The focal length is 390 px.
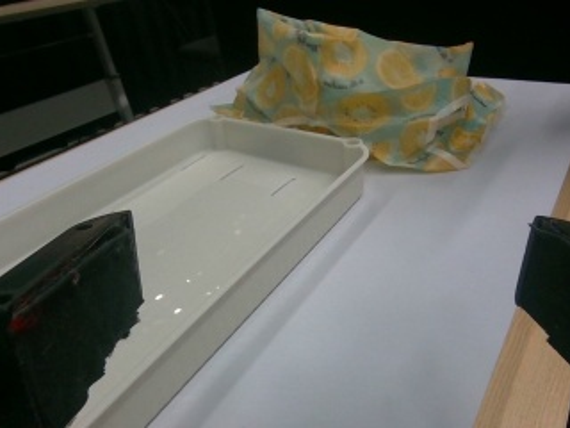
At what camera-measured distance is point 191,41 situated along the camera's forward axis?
1.829m

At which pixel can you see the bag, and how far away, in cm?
[369,88], 32.4 cm

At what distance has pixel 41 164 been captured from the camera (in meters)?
0.451

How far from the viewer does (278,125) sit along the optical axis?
371 mm

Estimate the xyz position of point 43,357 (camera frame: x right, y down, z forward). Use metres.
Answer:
(-0.039, 0.023, 0.062)

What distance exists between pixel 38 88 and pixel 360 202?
167.6 cm

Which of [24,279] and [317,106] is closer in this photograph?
[24,279]

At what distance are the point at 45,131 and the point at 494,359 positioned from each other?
6.039ft

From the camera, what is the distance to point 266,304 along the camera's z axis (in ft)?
0.794

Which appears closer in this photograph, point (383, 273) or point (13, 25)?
point (383, 273)

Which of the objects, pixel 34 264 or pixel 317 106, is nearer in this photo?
pixel 34 264

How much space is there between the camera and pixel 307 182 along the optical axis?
0.345 m

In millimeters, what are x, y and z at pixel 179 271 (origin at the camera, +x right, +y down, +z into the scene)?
(-74, 41, 272)

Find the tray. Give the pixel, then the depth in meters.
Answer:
(307, 209), 0.257 meters

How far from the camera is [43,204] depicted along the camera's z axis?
0.311 metres

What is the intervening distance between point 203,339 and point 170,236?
12.5 centimetres

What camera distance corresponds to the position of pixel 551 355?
192 mm

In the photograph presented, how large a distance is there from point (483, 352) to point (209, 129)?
1.071ft

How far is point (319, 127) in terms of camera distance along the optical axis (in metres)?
0.353
